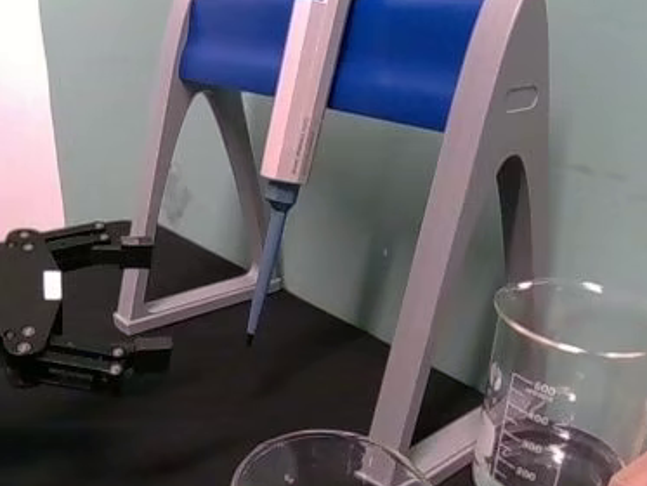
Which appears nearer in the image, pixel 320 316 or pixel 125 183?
pixel 320 316

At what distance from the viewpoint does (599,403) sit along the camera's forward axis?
33.4 cm

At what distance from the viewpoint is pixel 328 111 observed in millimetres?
578

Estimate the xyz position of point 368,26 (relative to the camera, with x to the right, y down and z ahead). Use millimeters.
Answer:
(25, -120, 394)

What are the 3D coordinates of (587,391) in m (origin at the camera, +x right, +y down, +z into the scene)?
(0.128, 0.073, 0.332)

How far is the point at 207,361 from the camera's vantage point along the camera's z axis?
0.523 meters

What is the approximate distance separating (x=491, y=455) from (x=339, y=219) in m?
0.270

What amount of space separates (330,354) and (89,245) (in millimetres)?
238

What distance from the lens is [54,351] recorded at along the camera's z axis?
312 mm

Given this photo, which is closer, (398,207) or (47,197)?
(398,207)

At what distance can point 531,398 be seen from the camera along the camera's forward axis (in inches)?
13.58

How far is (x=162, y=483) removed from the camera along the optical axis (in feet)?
1.268

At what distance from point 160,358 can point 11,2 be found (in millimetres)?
814

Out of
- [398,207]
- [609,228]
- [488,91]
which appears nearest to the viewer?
[488,91]

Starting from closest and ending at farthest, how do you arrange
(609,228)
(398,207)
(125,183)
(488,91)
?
(488,91)
(609,228)
(398,207)
(125,183)

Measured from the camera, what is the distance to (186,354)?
533mm

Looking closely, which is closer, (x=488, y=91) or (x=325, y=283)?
(x=488, y=91)

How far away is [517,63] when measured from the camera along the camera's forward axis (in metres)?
0.336

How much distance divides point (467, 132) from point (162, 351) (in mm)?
182

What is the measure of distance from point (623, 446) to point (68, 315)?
0.449 m

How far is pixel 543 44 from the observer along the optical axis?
1.133 feet

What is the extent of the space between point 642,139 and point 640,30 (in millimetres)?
57

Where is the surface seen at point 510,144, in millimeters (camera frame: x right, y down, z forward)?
(94, -49, 353)
